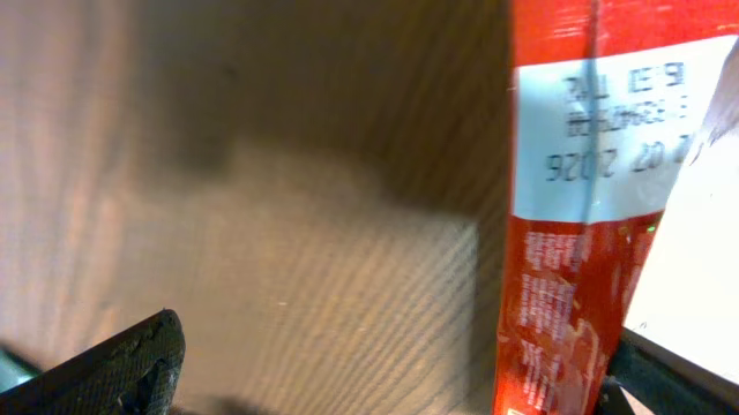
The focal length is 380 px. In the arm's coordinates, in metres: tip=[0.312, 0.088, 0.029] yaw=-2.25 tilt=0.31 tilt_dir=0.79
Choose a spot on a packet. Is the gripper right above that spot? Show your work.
Packet: at (619, 58)
Spot straight below the gripper: (401, 265)
Gap right in the image ≈ 0.043 m
Gap up in the image ≈ 0.067 m
Image right, in the arm's axes = (cos(yaw), sin(yaw)) = (cos(-2.25), sin(-2.25)) = (-0.628, -0.778)
Image up, in the arm's axes = (-sin(yaw), cos(yaw)) = (0.778, -0.628)
Move = gap right × image right + gap up × image up = 0.043 × (-0.628, -0.778) + 0.067 × (0.778, -0.628) = (0.025, -0.076) m
Goal = tip + move = (0.312, 0.088) + (0.025, -0.076) = (0.337, 0.012) m
Distance to move = √(0.025² + (-0.076)²) = 0.080 m
Lined up (within 0.02 m)? 0.080 ≥ 0.02, so no
